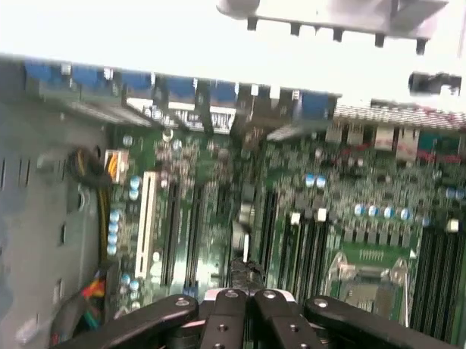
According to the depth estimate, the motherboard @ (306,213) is 0.24 meters from the camera.
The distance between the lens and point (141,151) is 0.25 meters.
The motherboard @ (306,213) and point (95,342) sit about 0.19 meters from each other.
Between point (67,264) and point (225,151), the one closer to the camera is point (67,264).
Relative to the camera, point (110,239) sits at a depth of 0.24 meters.
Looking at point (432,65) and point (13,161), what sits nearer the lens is point (432,65).
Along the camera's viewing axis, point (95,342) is 0.08 meters out.
